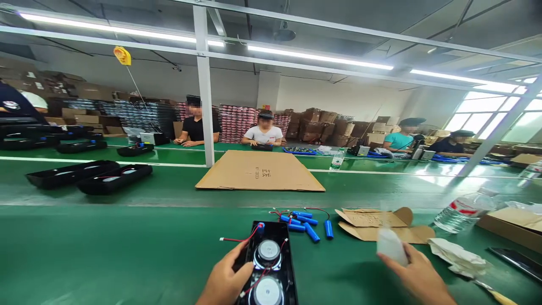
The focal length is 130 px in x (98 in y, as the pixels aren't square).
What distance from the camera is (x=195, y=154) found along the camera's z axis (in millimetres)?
1341

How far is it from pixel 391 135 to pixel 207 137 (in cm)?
252.6

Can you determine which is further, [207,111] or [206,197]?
[207,111]

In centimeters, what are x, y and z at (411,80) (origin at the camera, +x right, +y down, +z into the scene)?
(94.5, -64.2, 89.4)

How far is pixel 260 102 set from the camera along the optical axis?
5.856m

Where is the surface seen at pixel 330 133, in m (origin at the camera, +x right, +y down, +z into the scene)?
(2.419, -1.024, 5.409)

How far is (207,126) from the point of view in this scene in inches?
29.22

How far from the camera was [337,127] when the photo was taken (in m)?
5.577

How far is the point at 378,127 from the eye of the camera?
623.9cm

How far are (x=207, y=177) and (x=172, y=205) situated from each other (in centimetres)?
22.0

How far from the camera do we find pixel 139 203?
501 mm

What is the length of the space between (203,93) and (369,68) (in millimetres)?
1160

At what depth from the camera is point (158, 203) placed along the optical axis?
506 mm

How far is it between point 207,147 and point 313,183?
0.670 meters

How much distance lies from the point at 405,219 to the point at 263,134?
4.414 feet

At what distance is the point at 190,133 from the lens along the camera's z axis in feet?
5.504

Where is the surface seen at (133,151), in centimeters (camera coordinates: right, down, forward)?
(-108.3, -1.4, 105.0)

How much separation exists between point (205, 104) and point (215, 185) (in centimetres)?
54.9

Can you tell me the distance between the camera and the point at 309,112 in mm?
5262
